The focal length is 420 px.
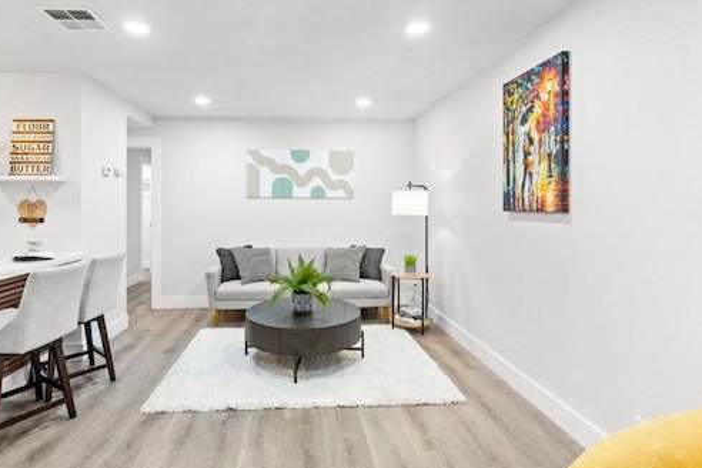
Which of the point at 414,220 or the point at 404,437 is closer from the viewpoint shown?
the point at 404,437

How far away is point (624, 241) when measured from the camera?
2.27 meters

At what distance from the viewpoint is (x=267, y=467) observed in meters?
2.23

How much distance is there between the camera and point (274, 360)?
3632 mm

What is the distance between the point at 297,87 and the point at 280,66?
0.64 m

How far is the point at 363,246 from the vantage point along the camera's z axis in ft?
18.2

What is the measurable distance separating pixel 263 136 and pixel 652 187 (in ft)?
14.4

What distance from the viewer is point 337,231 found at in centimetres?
573

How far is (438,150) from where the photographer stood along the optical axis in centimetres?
487

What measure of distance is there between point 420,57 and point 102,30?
2369 millimetres

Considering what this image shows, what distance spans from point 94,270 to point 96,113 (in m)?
1.77

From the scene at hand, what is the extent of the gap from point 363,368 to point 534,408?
123 cm

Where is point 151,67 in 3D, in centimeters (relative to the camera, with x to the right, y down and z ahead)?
(-172, -144, 340)

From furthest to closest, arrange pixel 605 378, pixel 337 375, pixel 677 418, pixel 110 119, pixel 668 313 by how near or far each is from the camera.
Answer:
pixel 110 119
pixel 337 375
pixel 605 378
pixel 668 313
pixel 677 418

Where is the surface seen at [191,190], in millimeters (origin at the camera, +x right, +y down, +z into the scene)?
(-2138, -587, 5399)

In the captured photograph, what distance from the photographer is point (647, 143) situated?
2.11m

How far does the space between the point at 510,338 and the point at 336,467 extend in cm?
175

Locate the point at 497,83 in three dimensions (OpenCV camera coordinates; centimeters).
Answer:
(118, -124, 350)

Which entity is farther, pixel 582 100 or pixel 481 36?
pixel 481 36

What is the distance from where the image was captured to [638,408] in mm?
2221

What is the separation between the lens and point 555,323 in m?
2.81

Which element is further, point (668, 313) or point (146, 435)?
point (146, 435)

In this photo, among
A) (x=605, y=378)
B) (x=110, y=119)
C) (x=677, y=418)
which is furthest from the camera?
(x=110, y=119)
